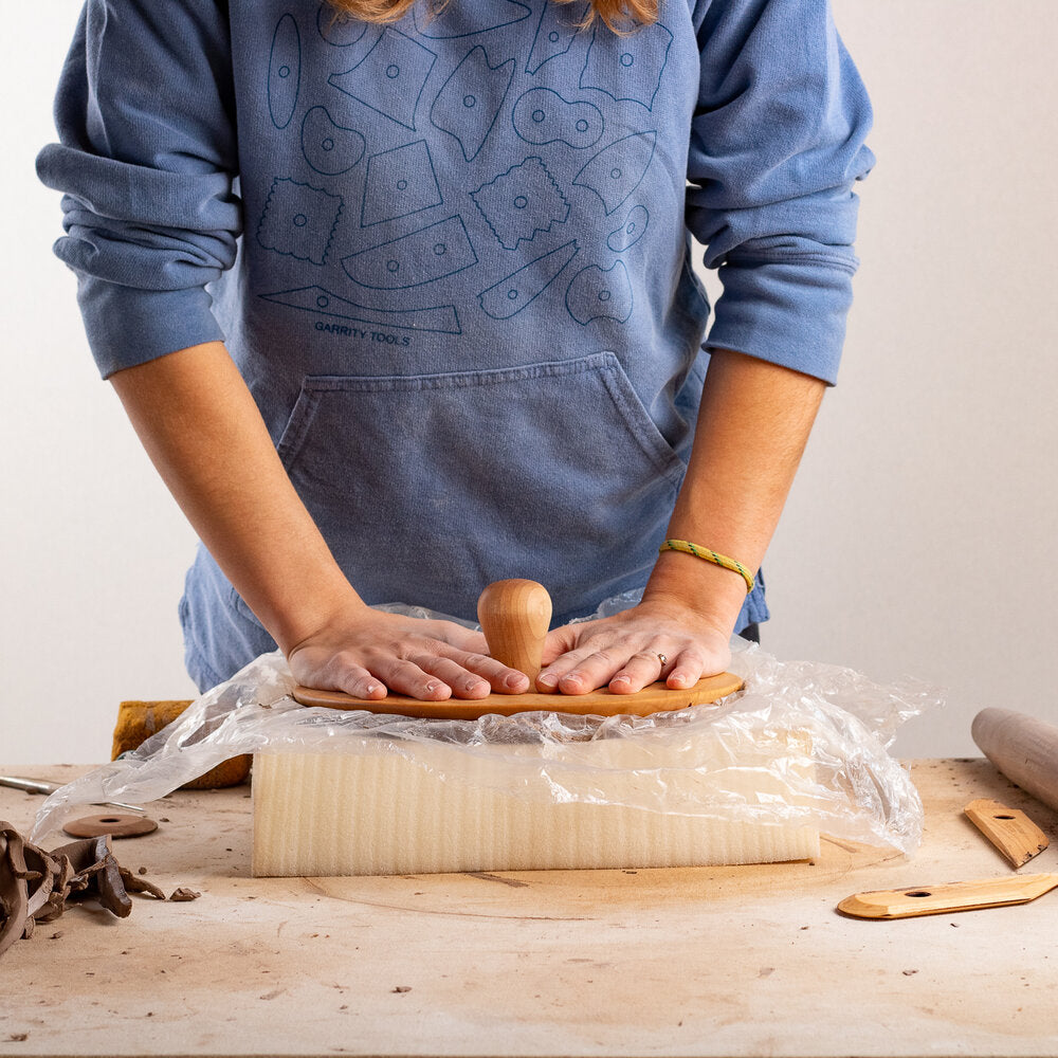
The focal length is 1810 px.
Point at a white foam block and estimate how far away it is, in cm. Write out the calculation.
Location: (503, 815)
Endpoints: (257, 810), (816, 832)
Size in pixels = sqrt((816 - 257)^2 + (832 - 810)^2) = 559 px
Physical size ≈ 33.1 cm
Distance from the camera = focal length * physical size / size in pixels = 1810 * 33.1 / 559 = 107.2 cm
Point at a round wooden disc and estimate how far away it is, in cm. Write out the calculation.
Location: (535, 700)
Endpoints: (297, 700), (742, 685)
Size in pixels = sqrt((742 - 297)^2 + (700 - 685)^2) = 445 px
Physical size ≈ 26.9 cm
Distance from the camera = focal length * physical size / size in pixels = 1810 * 26.9 / 445 = 109.4 cm
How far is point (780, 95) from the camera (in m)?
1.28
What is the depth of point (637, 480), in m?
1.37
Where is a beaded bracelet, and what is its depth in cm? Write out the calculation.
Location: (710, 558)
Endpoints: (667, 540), (752, 577)
Size in pixels = sqrt((752 - 667)^2 + (577 - 540)^2) = 93 px
Physical size ≈ 6.6 cm
Distance from the camera = focal length * physical size / size in pixels = 1810 * 6.6 / 93 = 128.5 cm
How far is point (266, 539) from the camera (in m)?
1.24
